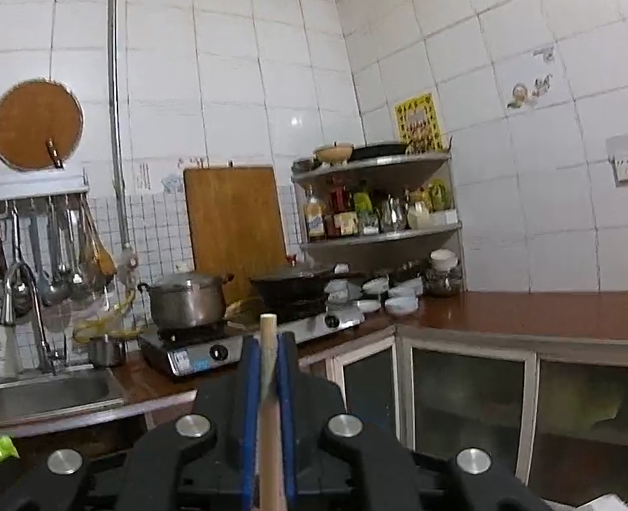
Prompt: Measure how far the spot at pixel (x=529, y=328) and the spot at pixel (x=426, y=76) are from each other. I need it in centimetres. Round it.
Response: 130 cm

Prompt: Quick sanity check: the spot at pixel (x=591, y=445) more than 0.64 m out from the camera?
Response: yes

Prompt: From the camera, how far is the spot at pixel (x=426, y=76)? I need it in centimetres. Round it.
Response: 184 cm

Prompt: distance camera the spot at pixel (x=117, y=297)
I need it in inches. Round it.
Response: 56 in

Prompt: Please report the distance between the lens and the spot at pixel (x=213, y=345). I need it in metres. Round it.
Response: 1.14 m

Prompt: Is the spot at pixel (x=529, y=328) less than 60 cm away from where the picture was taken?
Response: no

